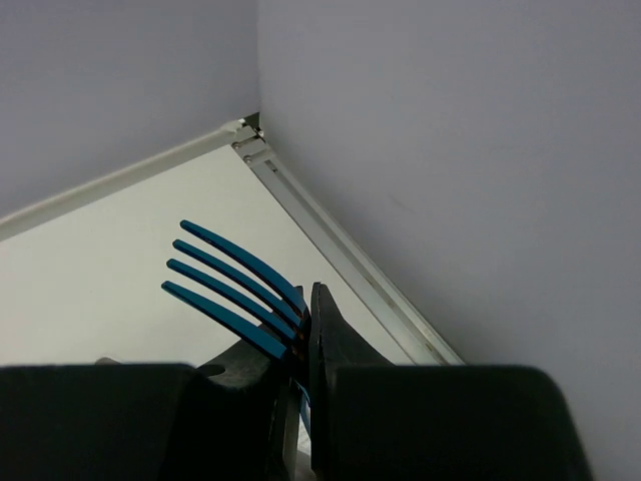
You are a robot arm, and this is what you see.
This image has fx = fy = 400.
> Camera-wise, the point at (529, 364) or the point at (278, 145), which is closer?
The point at (529, 364)
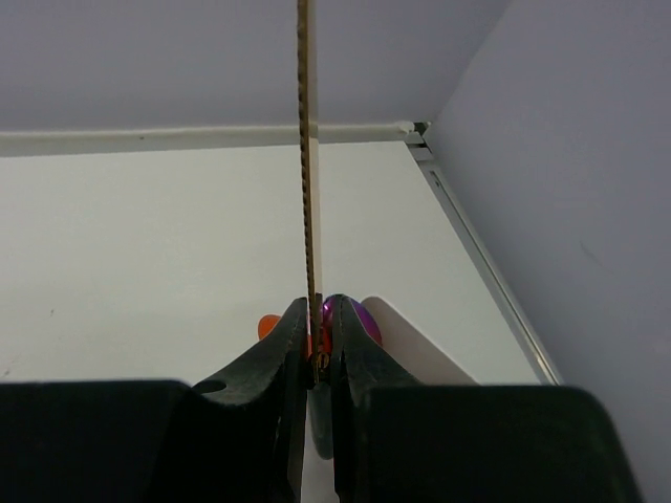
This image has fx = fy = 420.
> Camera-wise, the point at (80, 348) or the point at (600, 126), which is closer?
The point at (80, 348)
